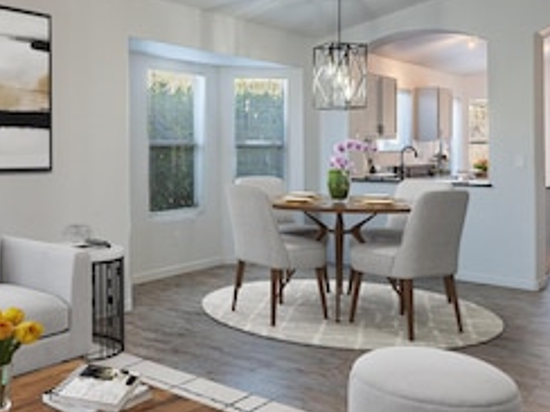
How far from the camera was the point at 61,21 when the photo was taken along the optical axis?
4.31m

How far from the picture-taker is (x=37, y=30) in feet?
13.5

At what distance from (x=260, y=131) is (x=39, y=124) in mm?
3438

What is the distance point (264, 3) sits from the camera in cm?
587

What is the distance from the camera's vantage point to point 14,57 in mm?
3967

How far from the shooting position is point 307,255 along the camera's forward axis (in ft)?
15.7

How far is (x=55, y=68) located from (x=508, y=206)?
171 inches

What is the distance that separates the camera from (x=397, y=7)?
266 inches

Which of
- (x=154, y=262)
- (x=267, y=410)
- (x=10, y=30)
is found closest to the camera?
(x=267, y=410)

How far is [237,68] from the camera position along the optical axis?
696 cm

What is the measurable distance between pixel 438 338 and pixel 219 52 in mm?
3147

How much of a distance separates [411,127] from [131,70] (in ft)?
18.6

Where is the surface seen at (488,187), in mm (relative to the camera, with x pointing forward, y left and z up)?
(6577, -1922, 212)

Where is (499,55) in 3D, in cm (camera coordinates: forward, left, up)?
(638, -201, 145)

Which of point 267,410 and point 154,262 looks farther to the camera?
point 154,262

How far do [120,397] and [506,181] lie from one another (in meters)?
5.15

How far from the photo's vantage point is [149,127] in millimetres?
5999

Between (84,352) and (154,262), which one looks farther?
(154,262)

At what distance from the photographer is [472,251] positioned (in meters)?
6.68

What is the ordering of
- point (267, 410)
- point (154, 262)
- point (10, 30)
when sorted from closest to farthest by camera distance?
1. point (267, 410)
2. point (10, 30)
3. point (154, 262)

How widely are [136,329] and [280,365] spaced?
1147mm

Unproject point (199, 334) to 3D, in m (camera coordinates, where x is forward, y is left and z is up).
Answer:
(4.40, 0.55, -0.86)

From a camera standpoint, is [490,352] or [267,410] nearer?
[267,410]
